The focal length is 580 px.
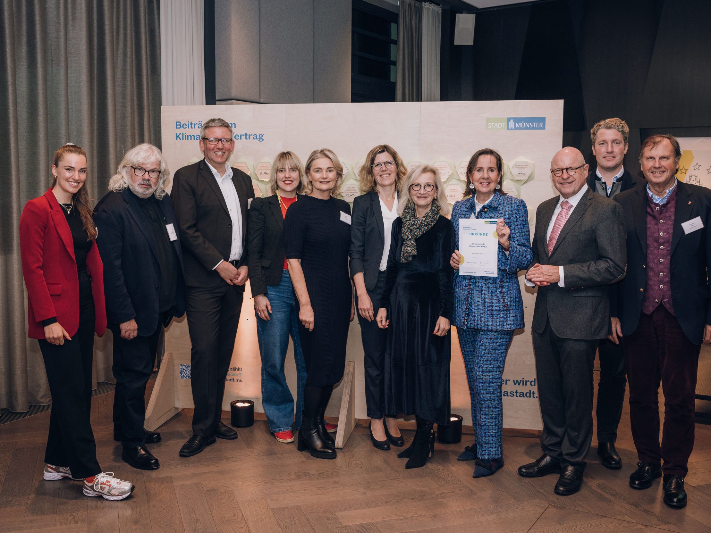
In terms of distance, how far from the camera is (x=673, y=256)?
268 cm

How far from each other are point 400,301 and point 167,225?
1339 millimetres

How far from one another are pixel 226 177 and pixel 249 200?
0.65ft

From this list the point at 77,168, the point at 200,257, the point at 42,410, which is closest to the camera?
the point at 77,168

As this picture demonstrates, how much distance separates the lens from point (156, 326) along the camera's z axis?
3.16 m

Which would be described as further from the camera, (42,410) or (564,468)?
(42,410)

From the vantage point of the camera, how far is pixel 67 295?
2.66 meters

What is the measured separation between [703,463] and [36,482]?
11.8 feet

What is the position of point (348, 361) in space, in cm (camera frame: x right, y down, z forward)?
(-4, 61, 369)

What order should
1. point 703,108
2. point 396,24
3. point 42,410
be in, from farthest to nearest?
point 396,24, point 703,108, point 42,410

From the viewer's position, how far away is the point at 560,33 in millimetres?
7029

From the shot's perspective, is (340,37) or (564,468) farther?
(340,37)

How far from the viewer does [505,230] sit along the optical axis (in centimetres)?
279

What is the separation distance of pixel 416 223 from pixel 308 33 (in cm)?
323

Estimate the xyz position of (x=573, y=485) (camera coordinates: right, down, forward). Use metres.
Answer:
(1.08, 1.08, 2.82)

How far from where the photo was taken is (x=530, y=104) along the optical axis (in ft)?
11.1

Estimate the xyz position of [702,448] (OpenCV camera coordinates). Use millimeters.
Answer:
(2082, 1094, 3410)

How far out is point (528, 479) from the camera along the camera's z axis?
2.99 m

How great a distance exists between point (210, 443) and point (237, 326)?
0.71 metres

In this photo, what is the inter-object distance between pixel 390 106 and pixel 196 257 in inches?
58.4

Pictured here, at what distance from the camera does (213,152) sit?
3283 millimetres

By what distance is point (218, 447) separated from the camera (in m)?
3.41

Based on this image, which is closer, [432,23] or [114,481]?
[114,481]
